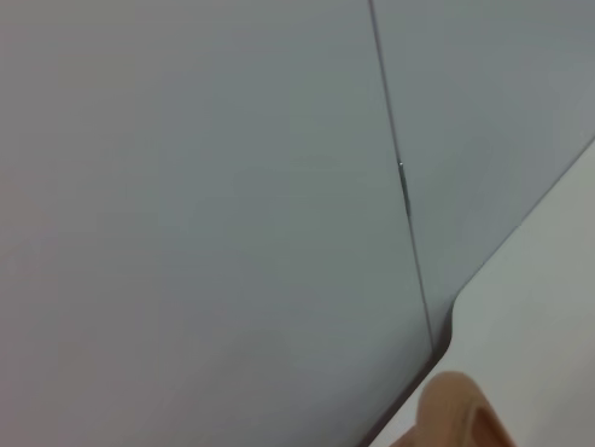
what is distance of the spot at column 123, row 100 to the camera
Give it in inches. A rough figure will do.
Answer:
Roughly 12 in.
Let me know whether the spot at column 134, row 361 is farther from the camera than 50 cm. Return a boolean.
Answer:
false
